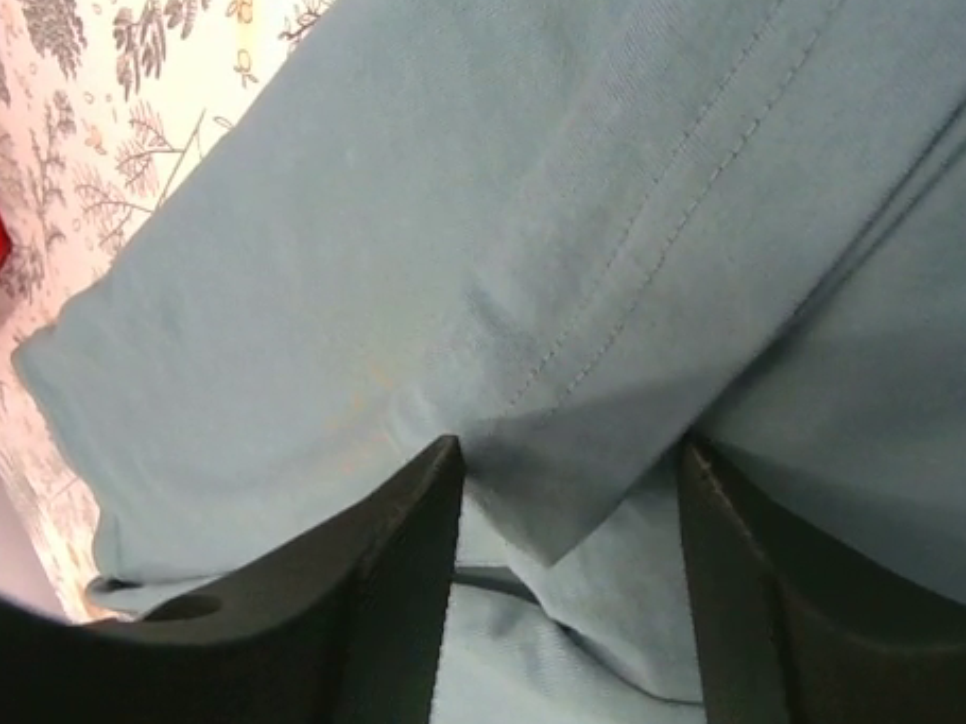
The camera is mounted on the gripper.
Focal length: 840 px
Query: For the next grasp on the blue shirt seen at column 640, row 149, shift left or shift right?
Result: Right.
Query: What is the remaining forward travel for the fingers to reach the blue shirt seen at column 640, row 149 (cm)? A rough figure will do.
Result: 2 cm.
